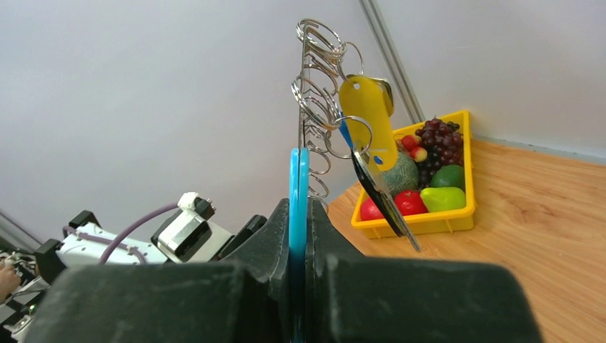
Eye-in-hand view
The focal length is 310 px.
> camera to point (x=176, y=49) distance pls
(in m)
0.708 meters
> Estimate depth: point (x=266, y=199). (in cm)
88.4 centimeters
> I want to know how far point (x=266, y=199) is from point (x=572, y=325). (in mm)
676 millimeters
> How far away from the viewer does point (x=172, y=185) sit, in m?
0.786 meters
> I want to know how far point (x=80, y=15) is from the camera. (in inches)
24.8 inches
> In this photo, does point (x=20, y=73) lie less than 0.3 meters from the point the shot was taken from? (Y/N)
N
